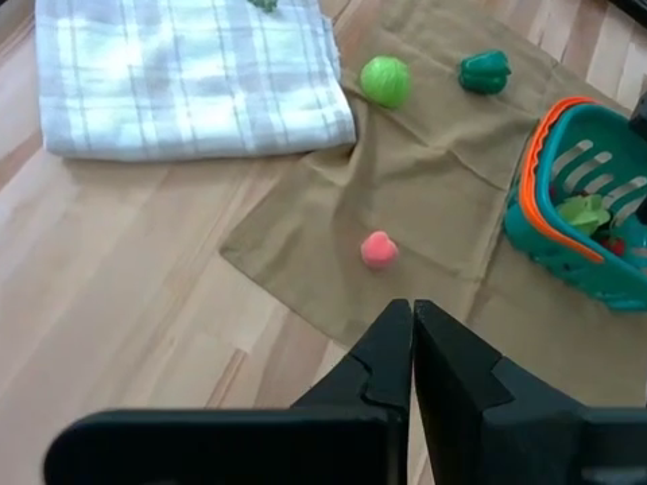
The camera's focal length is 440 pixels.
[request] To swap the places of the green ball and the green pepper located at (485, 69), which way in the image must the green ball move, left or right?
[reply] Right
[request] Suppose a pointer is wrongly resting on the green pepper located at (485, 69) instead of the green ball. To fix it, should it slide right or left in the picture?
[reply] Left
